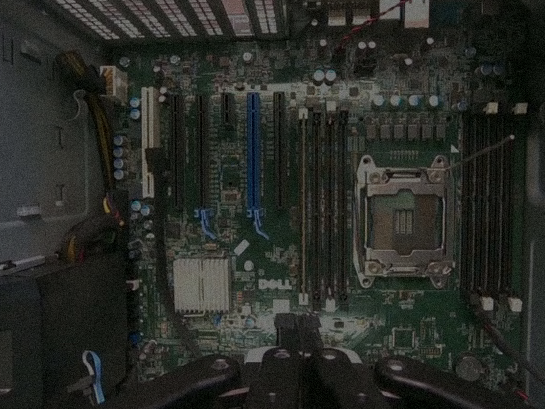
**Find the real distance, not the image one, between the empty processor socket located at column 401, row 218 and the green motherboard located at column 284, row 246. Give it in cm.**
9.3cm

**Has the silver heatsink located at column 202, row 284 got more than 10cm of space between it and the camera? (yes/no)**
yes

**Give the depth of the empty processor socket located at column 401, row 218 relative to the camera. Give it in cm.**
29.1cm

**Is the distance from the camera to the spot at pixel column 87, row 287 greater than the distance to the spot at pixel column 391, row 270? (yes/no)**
no

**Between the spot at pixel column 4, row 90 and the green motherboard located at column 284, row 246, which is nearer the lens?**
the spot at pixel column 4, row 90

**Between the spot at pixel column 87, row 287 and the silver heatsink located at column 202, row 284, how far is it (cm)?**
8.8cm

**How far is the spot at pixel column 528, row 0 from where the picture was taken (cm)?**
23.0cm

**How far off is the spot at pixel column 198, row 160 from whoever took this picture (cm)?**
29.5cm

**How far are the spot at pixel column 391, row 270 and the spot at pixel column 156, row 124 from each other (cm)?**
21.7cm

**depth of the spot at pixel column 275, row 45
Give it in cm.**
29.5cm

